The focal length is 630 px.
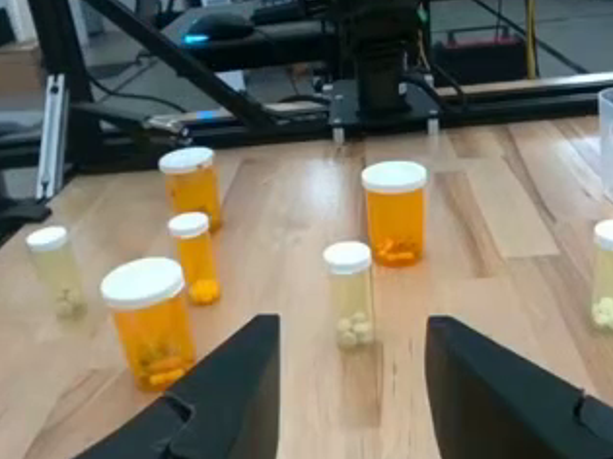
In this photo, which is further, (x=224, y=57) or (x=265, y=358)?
(x=224, y=57)

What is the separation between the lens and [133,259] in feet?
1.711

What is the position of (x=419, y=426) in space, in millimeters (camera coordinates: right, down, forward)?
(56, 99, 315)

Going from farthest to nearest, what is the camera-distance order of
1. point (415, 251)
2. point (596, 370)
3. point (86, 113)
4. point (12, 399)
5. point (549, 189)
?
point (86, 113)
point (549, 189)
point (415, 251)
point (12, 399)
point (596, 370)

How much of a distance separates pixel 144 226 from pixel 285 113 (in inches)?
10.99

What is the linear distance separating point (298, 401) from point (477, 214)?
25.4 cm

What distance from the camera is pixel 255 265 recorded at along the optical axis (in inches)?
19.21

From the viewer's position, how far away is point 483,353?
88 millimetres

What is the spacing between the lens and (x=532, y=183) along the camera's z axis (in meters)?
0.566

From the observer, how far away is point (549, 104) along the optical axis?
72.2cm

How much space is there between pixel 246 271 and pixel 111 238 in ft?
0.520

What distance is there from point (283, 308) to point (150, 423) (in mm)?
362

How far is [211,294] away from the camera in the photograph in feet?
1.441

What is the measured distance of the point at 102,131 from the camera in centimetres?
72.7

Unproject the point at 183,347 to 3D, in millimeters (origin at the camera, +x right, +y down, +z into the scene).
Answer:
(-70, 67, 360)

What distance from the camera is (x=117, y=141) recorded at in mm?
733

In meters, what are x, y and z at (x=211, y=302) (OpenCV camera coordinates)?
(-0.067, 0.051, 0.442)

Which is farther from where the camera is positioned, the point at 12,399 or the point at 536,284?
the point at 536,284

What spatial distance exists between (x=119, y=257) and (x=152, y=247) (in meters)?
0.028

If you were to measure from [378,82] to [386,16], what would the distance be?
8.1 cm

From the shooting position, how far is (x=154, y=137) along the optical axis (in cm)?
72.6

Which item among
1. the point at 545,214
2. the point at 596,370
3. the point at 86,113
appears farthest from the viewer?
the point at 86,113
